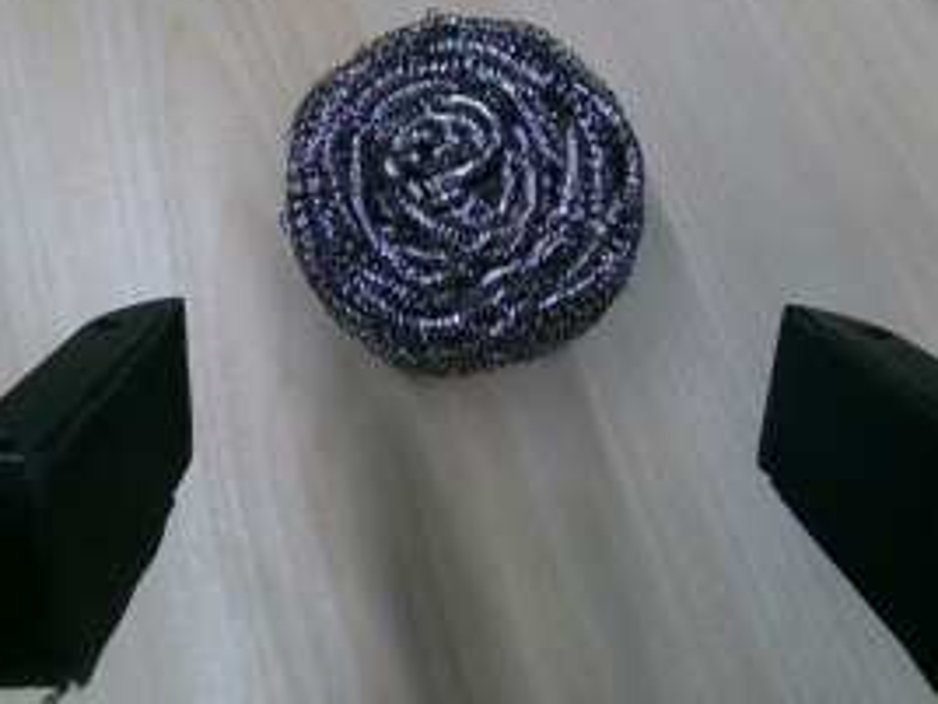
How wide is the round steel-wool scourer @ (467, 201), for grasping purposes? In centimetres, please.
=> 5.5
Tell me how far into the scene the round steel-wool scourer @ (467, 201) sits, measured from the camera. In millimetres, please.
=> 112
